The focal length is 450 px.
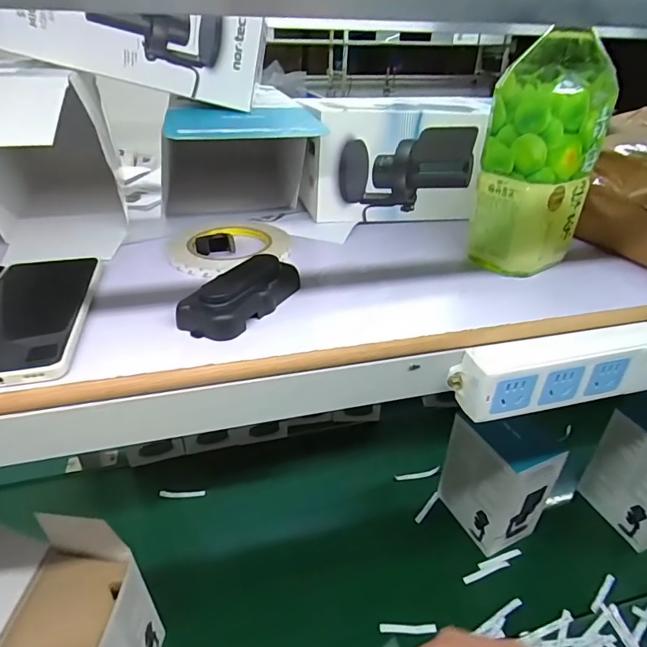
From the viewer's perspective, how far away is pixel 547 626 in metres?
0.729

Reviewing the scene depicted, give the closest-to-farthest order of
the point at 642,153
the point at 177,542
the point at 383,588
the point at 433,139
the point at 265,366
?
the point at 265,366
the point at 642,153
the point at 433,139
the point at 383,588
the point at 177,542

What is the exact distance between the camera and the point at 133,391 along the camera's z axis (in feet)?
0.935

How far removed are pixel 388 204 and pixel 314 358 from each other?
0.867 ft

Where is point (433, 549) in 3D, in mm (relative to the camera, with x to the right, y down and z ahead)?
(228, 470, 942)

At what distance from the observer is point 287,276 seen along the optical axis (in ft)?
1.231

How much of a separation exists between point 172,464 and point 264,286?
0.910m

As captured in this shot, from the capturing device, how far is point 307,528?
110.5 cm

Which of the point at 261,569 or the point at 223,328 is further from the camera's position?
the point at 261,569

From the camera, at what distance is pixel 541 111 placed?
1.120 ft

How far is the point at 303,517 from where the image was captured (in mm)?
1113

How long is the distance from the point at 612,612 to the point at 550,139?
77.0 centimetres

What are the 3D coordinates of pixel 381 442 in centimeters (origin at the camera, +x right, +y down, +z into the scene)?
(13.7, 28.1, 106.7)

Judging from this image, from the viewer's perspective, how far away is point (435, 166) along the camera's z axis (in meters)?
0.499

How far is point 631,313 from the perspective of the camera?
31.0 centimetres

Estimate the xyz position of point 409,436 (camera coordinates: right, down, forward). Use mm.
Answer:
(195, 255, 1022)

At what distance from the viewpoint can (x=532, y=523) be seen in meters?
0.809

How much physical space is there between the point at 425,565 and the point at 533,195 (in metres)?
0.841

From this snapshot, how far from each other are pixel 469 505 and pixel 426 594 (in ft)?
0.818

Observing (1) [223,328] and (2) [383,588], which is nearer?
(1) [223,328]

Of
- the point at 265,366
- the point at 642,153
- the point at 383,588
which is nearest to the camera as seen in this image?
the point at 265,366

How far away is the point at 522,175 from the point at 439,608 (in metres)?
0.878
